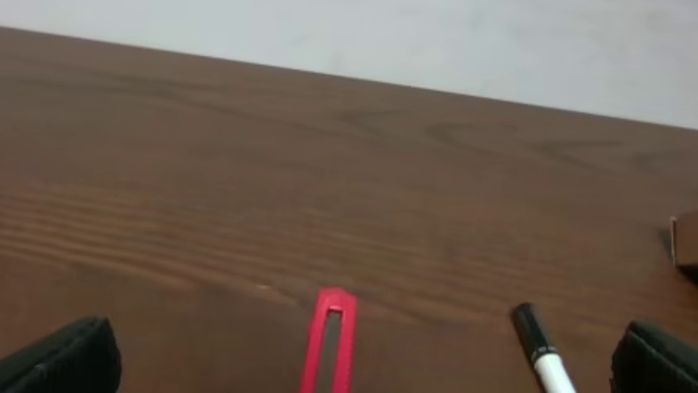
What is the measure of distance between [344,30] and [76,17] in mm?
317

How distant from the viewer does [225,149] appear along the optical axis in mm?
467

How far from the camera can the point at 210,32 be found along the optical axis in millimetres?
612

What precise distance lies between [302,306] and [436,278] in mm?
92

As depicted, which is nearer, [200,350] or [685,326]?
[200,350]

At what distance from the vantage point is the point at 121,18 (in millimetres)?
616

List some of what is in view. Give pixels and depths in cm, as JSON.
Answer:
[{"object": "knife", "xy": [327, 367], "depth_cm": 29.2}, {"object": "black-and-white marker", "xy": [555, 390], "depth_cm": 28.3}]

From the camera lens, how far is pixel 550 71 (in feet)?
1.939

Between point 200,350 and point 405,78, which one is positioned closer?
point 200,350

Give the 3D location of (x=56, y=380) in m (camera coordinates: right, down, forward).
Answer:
(-0.045, 0.028, 0.085)

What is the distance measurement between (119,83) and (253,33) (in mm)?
156

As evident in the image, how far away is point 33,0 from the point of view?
616 millimetres

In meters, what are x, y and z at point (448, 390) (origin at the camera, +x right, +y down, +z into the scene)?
(0.053, 0.102, 0.291)

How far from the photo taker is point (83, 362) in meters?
0.095

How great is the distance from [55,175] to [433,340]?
0.304 metres

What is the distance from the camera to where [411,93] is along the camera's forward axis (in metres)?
0.606

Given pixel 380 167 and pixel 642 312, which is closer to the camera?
pixel 642 312

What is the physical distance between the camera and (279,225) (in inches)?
15.34
